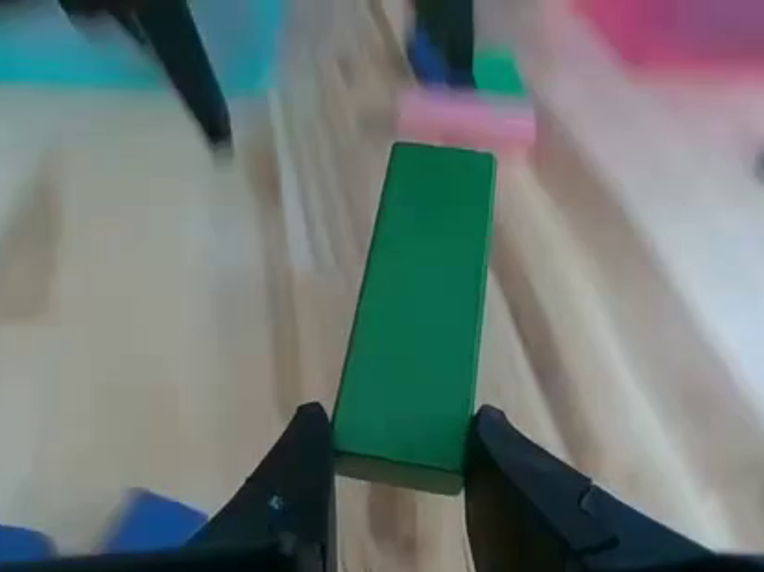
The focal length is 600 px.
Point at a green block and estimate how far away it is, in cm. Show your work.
Location: (416, 316)
Edge pixels: (356, 307), (482, 326)
Size in the image = √((482 − 356)² + (326 − 307)²) = 127 px
Actual size ≈ 2.4 cm
Depth = focal length × actual size ÷ size in the image = 600 × 2.4 ÷ 127 = 11.3 cm
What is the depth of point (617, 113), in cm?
36.1
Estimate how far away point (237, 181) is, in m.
0.286
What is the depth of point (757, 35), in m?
0.383
